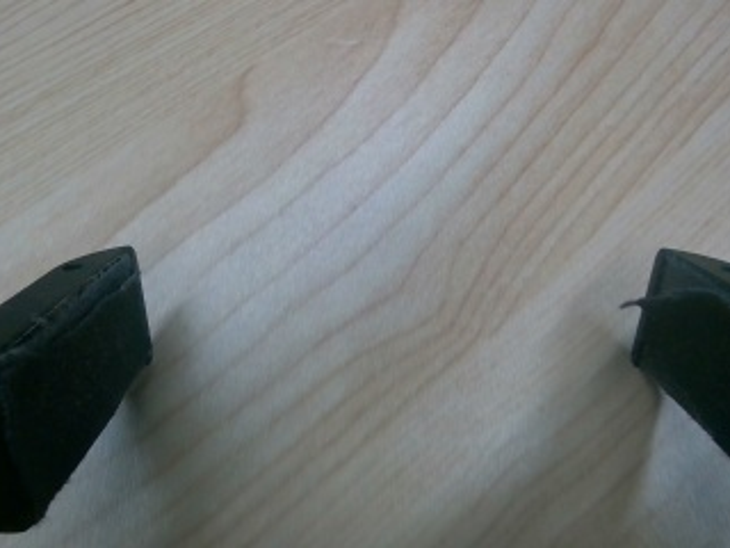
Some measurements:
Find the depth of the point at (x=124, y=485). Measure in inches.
around 3.4 inches
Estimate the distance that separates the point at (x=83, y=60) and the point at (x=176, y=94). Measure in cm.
around 2.8 centimetres
